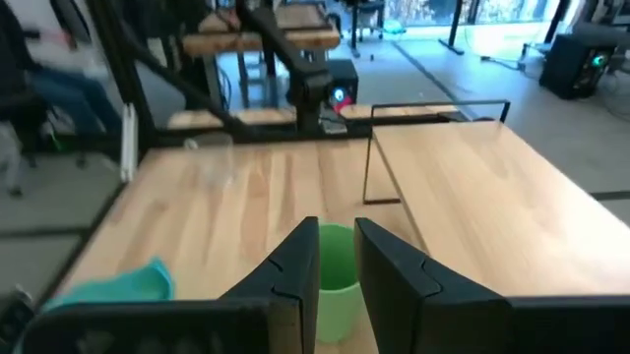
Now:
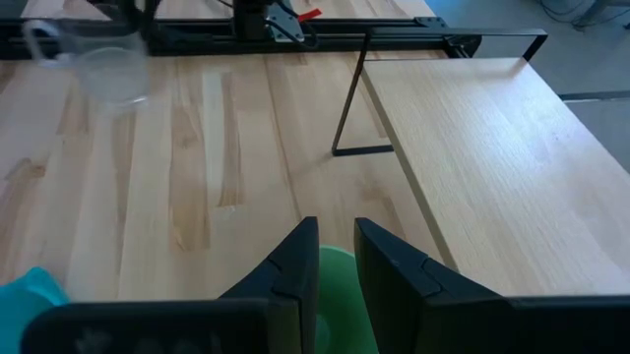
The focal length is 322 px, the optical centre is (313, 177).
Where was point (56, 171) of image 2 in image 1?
[173, 210]
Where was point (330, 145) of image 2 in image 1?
[360, 197]
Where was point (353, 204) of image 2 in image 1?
hidden
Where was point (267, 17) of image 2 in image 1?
[320, 115]
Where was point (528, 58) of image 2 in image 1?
[503, 120]
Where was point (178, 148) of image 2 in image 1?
[251, 199]
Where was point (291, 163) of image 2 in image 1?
[330, 209]
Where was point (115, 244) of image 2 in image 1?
[203, 253]
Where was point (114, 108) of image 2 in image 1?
[212, 175]
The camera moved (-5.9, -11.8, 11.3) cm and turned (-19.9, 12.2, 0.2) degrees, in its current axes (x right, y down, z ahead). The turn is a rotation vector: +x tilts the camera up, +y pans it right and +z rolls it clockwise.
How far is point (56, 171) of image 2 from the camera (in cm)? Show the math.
Match in image 1: (173, 210)
Lens distortion: small
Without the rotation = (173, 210) rotated by (19.9, -12.2, -0.2) degrees = (76, 94)
Shift in y = 94 - 171 = -77 px
Pixels from centre = 94 - 177 = -83 px
Depth = (focal length * move down - pixels from centre * move ahead) / shift = (322 * (-11.8) - (-83) * 11.3) / (-77) = (-3799.6 - (-937.9)) / (-77) = -2861.7 / (-77) = 37.2 cm
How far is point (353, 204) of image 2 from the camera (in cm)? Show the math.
Match in image 1: hidden, so can't triangulate
Estimated depth ~ 39.6 cm
